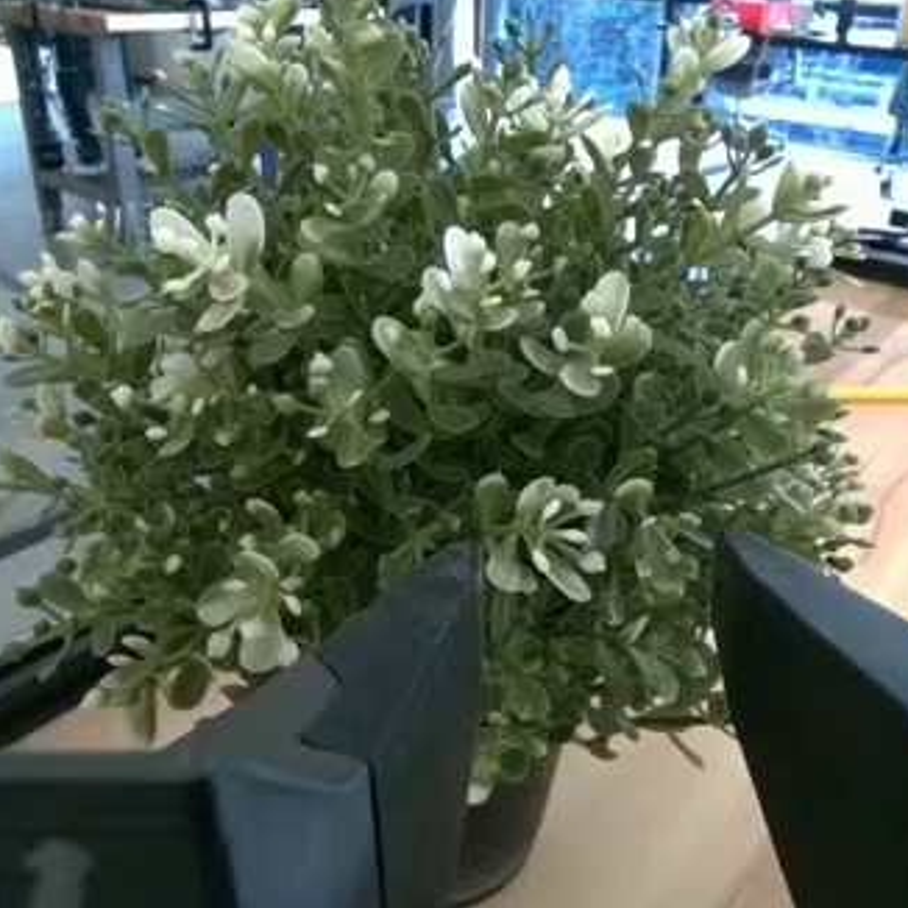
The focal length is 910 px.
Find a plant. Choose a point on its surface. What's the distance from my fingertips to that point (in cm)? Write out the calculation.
Where the fingertips would meet: at (594, 576), depth ≈ 11.0 cm
Plant: at (435, 341), depth ≈ 14.3 cm
Forward = object depth - fingertip depth = 14.3 - 11.0 = 3.3 cm
Right of the fingertips ≈ -2.2 cm
Down from the fingertips ≈ -3.1 cm
Distance = √(forward² + right² + down²) = √(3.3² + (-2.2)² + (-3.1)²) = 5.0 cm
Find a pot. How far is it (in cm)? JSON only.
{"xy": [505, 823], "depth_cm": 23.6}
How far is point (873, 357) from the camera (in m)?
0.592
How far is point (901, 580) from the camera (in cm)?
37.9
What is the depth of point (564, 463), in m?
0.151
